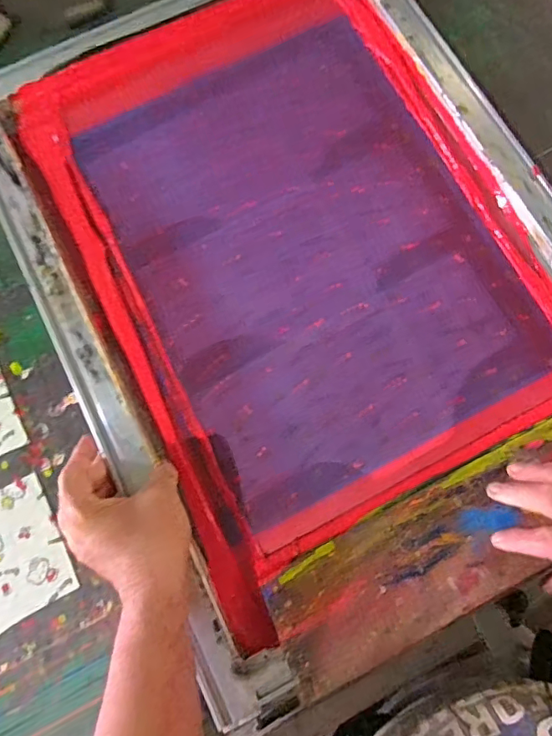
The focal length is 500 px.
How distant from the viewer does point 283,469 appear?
1.619 feet

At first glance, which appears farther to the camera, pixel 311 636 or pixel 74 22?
pixel 74 22

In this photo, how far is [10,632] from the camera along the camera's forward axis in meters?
0.487

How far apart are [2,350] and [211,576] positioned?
0.326 metres

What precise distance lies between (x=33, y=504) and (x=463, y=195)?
555 millimetres

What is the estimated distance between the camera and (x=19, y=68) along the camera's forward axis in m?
0.654

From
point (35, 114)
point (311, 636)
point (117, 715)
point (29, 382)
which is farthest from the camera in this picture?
point (35, 114)

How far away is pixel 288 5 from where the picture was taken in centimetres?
65.3

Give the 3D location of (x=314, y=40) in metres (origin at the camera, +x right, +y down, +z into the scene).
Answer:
(0.051, -0.406, 0.627)

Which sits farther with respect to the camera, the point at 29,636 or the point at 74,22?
the point at 74,22

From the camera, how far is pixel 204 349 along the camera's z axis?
534 mm

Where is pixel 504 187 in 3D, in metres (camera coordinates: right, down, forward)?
(0.254, -0.199, 0.527)

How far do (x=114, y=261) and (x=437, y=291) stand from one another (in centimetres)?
35.6

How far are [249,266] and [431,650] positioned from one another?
484 mm

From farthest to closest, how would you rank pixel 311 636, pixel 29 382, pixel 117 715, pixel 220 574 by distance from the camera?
pixel 29 382, pixel 220 574, pixel 311 636, pixel 117 715

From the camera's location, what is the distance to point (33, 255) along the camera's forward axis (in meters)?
0.563

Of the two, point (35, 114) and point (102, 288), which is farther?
point (35, 114)

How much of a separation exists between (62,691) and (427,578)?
1.147ft

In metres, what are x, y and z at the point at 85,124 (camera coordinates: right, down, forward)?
(-0.226, -0.295, 0.643)

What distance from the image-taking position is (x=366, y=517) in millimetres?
455

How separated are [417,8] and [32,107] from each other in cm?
47.6

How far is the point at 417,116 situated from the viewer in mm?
581

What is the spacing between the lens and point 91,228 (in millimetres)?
589
